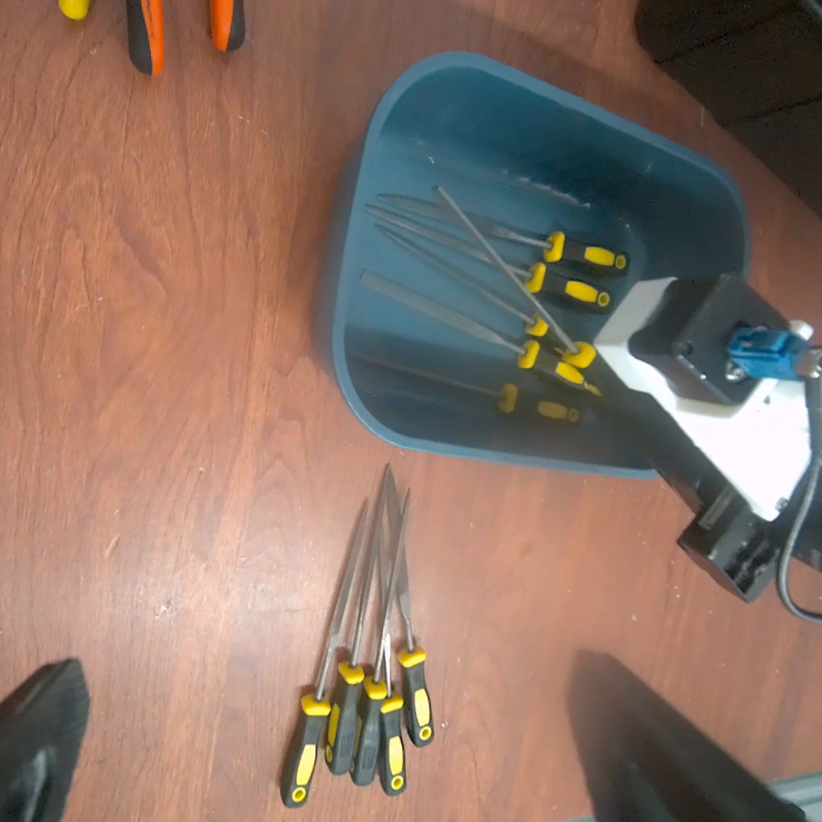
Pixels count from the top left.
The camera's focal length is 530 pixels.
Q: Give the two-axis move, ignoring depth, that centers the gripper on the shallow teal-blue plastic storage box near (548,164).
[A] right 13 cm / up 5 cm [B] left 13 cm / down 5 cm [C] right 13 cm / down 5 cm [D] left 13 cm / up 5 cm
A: A
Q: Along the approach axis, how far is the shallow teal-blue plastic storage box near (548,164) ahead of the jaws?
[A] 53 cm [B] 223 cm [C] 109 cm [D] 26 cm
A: D
